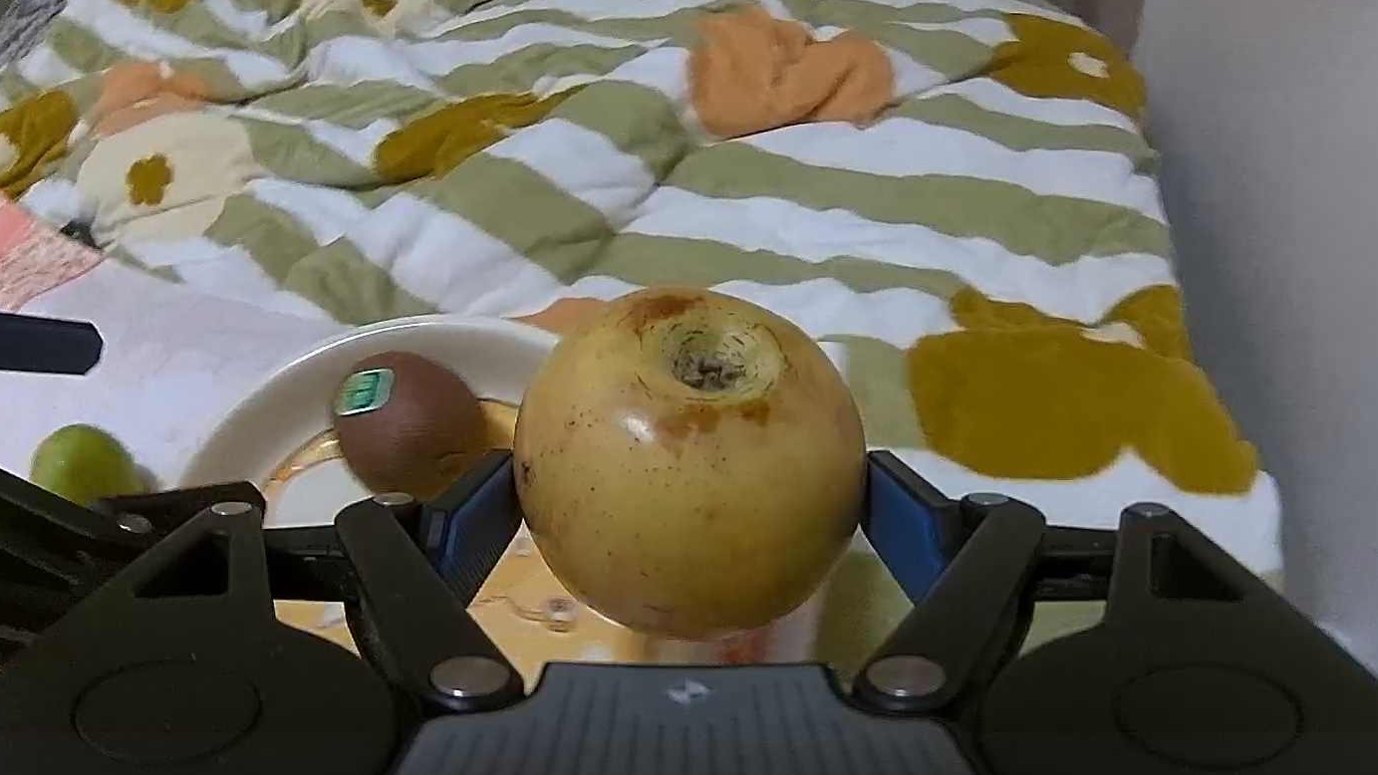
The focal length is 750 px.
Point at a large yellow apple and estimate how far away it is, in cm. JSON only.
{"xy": [688, 438], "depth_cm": 10.9}
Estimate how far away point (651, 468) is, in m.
0.108
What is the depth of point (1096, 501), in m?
0.331
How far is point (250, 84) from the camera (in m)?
0.832
